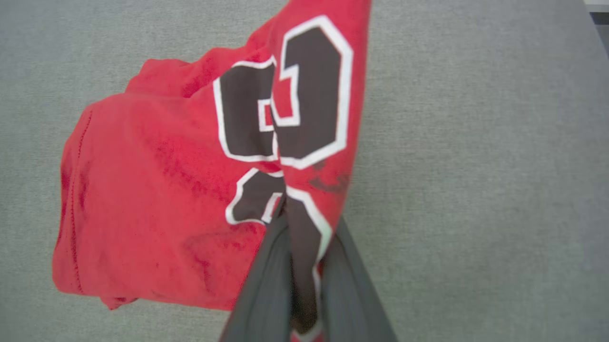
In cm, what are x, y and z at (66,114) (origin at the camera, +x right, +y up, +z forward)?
(-21.0, 4.7, 19.6)

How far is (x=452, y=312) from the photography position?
147mm

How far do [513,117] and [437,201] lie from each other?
0.09m

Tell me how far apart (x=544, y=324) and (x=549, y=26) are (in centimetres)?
23.9

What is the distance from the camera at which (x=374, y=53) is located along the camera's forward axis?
0.18 metres

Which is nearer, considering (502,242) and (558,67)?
(502,242)

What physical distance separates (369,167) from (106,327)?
0.23 metres

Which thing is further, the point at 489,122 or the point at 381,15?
the point at 381,15

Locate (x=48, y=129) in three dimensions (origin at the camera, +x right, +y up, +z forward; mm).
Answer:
(-227, 34, 195)

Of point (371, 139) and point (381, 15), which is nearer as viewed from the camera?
point (371, 139)

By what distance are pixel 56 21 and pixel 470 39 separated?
415 millimetres

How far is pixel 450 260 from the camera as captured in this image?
0.498ft

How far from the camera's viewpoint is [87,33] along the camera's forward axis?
0.22 metres

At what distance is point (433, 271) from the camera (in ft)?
0.50

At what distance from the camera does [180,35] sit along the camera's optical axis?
8.06 inches

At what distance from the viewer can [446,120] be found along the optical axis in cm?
17.0

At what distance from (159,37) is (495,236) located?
12.35 inches

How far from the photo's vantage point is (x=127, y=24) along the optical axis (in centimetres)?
21.7

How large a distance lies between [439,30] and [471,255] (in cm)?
17.7

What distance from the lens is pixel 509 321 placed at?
0.14m

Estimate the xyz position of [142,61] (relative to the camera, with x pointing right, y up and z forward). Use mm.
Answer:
(-142, 94, 200)
